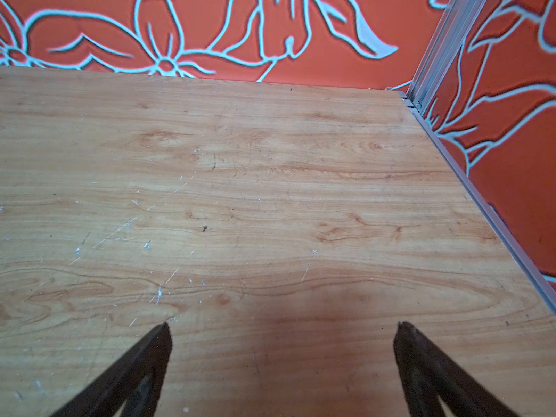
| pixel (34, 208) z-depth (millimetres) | 211 |
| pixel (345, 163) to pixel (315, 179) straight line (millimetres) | 50 |
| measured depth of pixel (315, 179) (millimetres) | 257 |
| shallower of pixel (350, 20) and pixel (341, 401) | pixel (341, 401) |
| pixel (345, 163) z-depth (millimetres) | 277 |
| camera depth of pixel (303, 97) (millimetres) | 365 |
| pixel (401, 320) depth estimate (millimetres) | 174 |
